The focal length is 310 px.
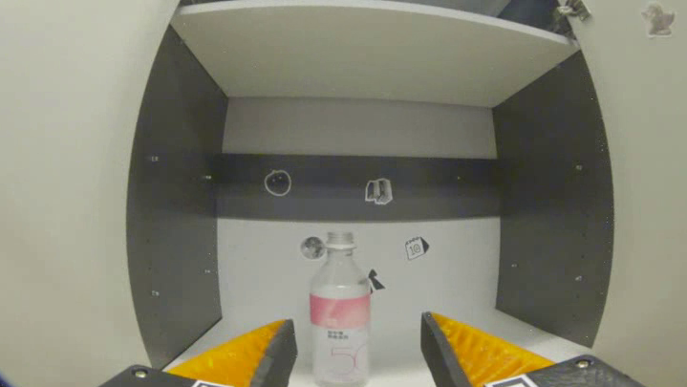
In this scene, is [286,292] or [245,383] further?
[286,292]

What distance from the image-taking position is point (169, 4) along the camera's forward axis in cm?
22.2

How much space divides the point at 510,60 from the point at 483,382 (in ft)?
1.454

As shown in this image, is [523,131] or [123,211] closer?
[123,211]

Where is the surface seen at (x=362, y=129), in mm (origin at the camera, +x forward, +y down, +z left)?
(520, -126, -33)

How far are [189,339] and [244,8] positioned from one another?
482mm

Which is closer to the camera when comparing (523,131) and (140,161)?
(140,161)

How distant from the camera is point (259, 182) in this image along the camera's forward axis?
0.498 m

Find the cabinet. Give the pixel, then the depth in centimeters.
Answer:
(360, 51), 36.2 centimeters

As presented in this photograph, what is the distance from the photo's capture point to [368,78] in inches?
17.59

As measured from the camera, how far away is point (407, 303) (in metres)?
0.501

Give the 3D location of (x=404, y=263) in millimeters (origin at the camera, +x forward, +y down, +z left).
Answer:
(507, 138, -104)

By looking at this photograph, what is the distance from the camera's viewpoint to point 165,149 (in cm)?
30.8

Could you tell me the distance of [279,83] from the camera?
463 millimetres

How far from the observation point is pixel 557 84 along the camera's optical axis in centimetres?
34.8

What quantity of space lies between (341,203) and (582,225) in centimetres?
37.4

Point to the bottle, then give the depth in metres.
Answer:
(340, 322), 0.308 metres

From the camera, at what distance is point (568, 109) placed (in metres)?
0.334

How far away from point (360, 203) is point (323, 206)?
0.204 feet
